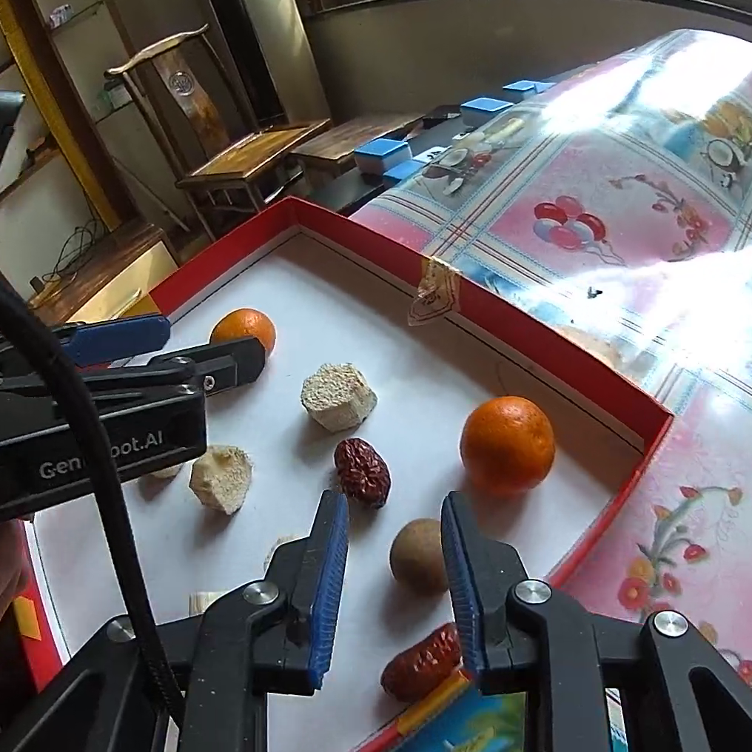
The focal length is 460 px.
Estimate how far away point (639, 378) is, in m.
0.19
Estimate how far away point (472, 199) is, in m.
0.27
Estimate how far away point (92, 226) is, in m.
1.59
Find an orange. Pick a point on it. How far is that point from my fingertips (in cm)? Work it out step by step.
Where the fingertips would meet: pixel (391, 517), depth ≈ 12.9 cm
Orange: pixel (508, 445), depth ≈ 14.5 cm
Forward = object depth - fingertip depth = 14.5 - 12.9 = 1.6 cm
Right of the fingertips ≈ 3.9 cm
Down from the fingertips ≈ -1.9 cm
Distance = sqrt(forward^2 + right^2 + down^2) = sqrt(1.6^2 + 3.9^2 + (-1.9)^2) = 4.6 cm
